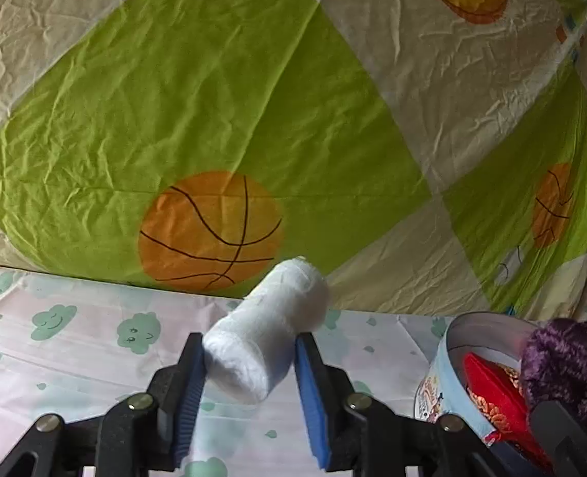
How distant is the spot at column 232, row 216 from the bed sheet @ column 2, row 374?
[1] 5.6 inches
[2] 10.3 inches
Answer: [2] 10.3 inches
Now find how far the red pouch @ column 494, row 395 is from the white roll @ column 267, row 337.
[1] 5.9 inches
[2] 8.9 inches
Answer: [1] 5.9 inches
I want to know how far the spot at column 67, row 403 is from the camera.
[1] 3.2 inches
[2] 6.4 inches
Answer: [2] 6.4 inches
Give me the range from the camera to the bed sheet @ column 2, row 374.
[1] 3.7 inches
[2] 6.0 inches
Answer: [2] 6.0 inches
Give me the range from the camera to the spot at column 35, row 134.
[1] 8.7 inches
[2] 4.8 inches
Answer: [1] 8.7 inches
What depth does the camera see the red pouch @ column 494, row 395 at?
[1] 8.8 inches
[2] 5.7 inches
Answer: [2] 5.7 inches
